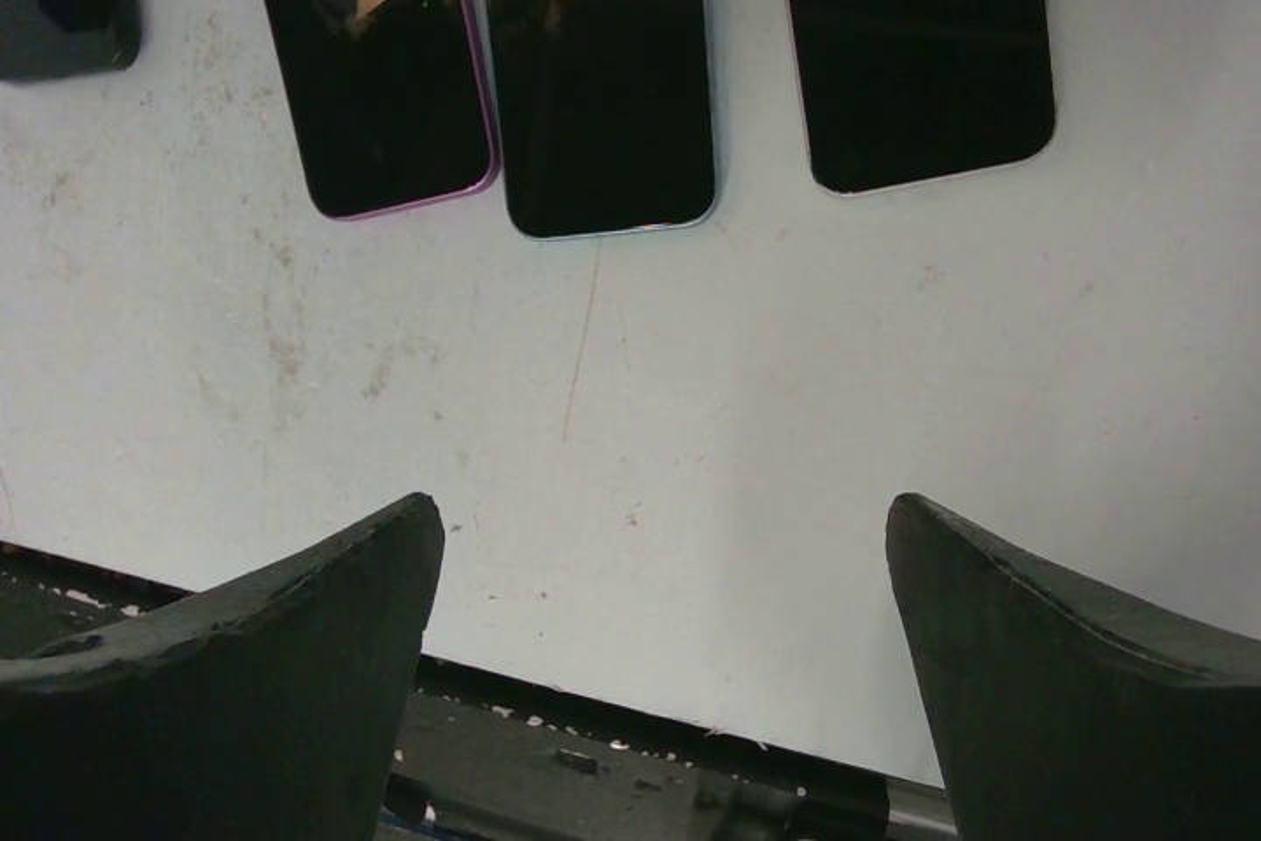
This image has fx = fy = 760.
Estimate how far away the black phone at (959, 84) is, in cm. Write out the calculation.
Physical span ≈ 6.9 cm
Endpoints: (803, 98), (1051, 76)
Span in the image = √((1051 - 803)² + (98 - 76)²) = 249 px
Depth = focal length × physical span / span in the image = 760 × 6.9 / 249 = 21.1 cm
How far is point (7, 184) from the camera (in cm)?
29.1
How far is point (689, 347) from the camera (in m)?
0.25
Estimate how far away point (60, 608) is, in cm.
31.7
